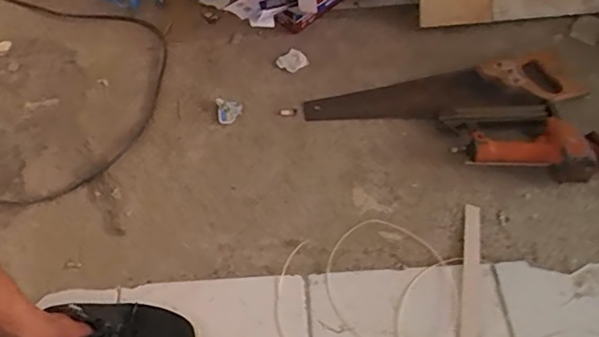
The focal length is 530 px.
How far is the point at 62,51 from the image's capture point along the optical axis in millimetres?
1160

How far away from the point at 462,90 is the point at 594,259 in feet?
1.287

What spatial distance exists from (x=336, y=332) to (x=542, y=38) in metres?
0.828

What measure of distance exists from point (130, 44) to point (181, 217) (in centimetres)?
45.6

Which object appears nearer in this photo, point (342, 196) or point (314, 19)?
point (342, 196)

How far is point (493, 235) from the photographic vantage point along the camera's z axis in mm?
922

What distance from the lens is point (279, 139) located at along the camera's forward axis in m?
1.035

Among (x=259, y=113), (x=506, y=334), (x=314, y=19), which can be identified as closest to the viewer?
(x=506, y=334)

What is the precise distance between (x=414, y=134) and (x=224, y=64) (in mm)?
425

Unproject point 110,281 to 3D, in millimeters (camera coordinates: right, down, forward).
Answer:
(-306, 183, 866)

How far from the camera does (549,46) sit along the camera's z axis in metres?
1.199

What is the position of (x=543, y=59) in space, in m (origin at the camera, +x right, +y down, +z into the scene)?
(0.526, -0.236, 1.159)

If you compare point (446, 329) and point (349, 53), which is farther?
point (349, 53)

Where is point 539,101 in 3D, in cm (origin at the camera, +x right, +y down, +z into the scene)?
(47.7, -13.2, 106.7)

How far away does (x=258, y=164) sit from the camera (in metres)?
1.010

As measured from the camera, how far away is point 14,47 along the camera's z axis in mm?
1161

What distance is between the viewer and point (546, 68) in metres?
1.143

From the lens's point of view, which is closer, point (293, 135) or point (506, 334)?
point (506, 334)

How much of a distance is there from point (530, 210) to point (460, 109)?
0.759ft

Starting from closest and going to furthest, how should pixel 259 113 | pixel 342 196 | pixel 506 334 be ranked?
pixel 506 334 → pixel 342 196 → pixel 259 113

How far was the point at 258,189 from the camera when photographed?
973mm

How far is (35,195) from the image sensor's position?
959 millimetres

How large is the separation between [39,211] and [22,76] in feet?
1.124
